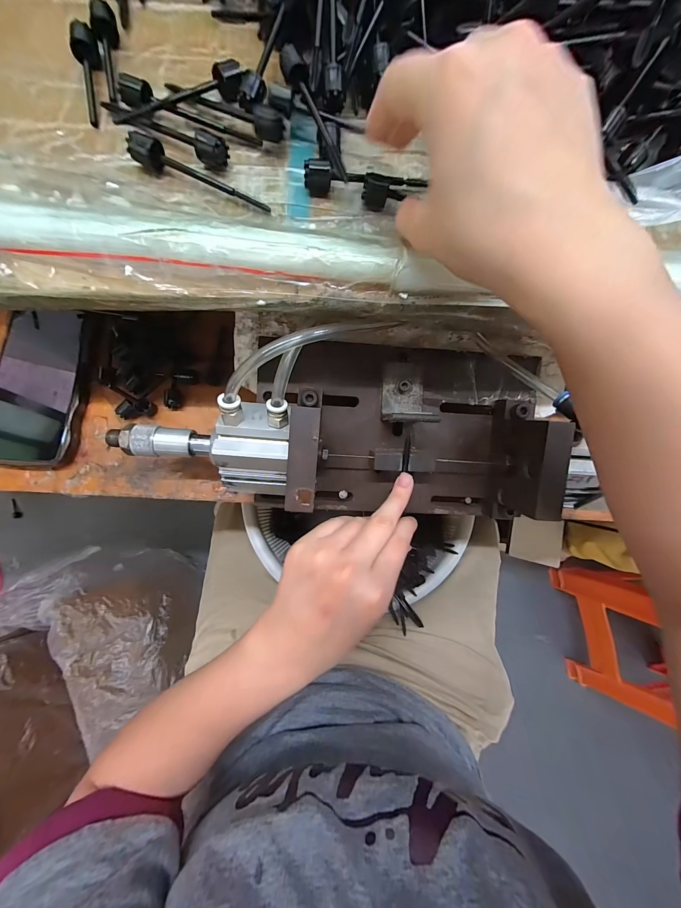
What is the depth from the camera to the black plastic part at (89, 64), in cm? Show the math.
Edges: (71, 21), (99, 126)
Actual span across the line of sight: about 6.8 cm
Span in the image = sqrt((99 - 71)^2 + (126 - 21)^2) = 109 px
Focal length: about 310 px
Distance = focal length * actual span / span in the image = 310 * 6.8 / 109 = 19.3 cm
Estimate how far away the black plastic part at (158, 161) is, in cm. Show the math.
Edges: (130, 130), (267, 213)
Actual span across the line of sight: about 9.7 cm
Span in the image = sqrt((267 - 130)^2 + (213 - 130)^2) = 160 px
Distance = focal length * actual span / span in the image = 310 * 9.7 / 160 = 18.8 cm
